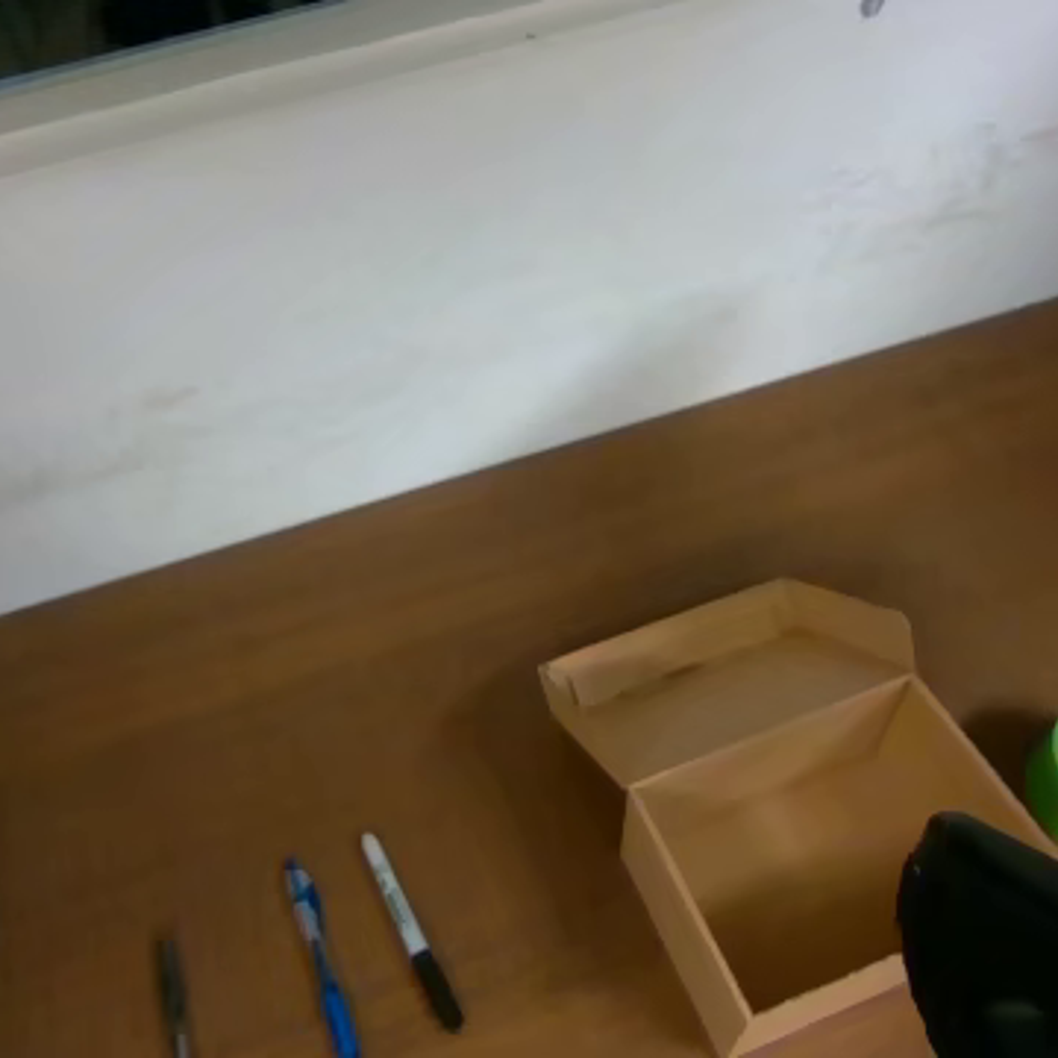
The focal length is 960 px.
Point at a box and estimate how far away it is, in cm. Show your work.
Pixel: (753, 709)
Edges: (715, 603), (897, 981)
Apparent size = sqrt((897 - 715)**2 + (981 - 603)**2) = 420 px
Real size ~ 27.0 cm
Depth = focal length * real size / apparent size = 960 * 27.0 / 420 = 61.7 cm
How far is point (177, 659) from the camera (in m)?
0.754
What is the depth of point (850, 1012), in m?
0.550
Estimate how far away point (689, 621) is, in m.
0.684
